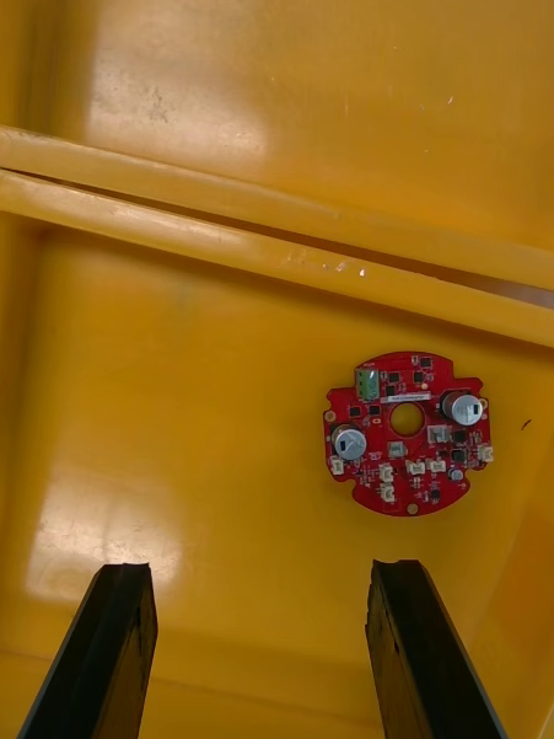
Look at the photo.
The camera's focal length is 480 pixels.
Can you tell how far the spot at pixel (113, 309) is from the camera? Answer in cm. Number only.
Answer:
25.6
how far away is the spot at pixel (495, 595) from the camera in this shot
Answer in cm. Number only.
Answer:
30.1
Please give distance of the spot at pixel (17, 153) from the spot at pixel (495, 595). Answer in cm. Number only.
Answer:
34.4
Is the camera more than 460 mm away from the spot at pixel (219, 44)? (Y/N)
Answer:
N
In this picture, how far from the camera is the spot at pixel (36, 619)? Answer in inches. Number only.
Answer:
11.9
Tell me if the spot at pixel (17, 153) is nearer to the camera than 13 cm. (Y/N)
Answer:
N
